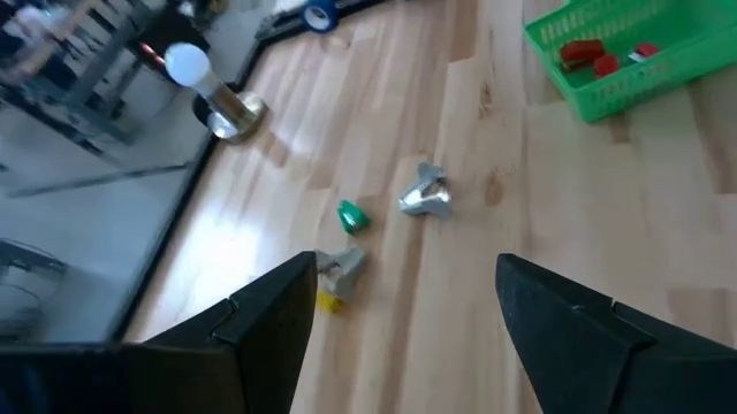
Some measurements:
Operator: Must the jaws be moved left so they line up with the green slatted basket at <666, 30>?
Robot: no
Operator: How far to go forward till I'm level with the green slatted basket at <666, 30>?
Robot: 0.289 m
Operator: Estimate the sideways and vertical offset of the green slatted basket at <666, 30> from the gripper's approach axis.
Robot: 0.267 m right, 0.096 m up
